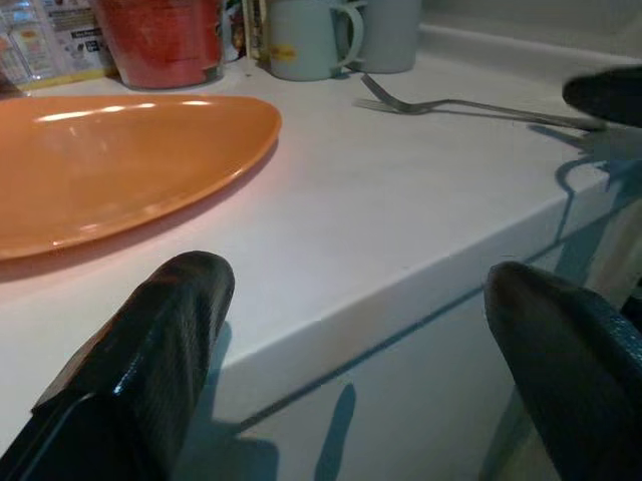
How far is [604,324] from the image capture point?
0.222 ft

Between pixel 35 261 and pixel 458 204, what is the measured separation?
21.3 cm

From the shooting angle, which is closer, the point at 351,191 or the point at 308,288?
the point at 308,288

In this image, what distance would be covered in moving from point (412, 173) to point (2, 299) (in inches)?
8.65

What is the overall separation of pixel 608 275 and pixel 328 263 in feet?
1.143

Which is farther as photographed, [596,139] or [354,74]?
[354,74]

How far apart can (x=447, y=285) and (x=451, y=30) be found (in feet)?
1.309

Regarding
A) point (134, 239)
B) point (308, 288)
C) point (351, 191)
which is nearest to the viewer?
point (308, 288)

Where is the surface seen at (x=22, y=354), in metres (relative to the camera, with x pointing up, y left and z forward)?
(-0.042, 0.108, 0.145)

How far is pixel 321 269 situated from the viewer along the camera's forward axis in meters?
0.181

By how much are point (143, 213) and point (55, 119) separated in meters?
0.195

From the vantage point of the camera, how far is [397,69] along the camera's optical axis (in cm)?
45.5

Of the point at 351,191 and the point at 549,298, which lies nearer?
the point at 549,298

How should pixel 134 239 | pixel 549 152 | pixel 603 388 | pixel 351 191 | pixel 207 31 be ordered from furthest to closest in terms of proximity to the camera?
pixel 207 31, pixel 549 152, pixel 351 191, pixel 134 239, pixel 603 388

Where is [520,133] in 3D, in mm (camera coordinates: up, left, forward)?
(80, -151, 308)

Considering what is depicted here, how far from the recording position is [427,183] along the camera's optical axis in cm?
24.5

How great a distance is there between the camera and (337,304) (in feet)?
0.535

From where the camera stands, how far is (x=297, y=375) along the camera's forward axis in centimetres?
16.3

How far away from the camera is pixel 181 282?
7.9cm

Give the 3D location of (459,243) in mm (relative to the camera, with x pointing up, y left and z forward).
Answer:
(-2, -67, 197)

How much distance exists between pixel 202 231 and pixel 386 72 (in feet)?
1.110

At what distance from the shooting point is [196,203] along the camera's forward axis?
0.743ft

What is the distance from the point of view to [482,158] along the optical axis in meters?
0.273
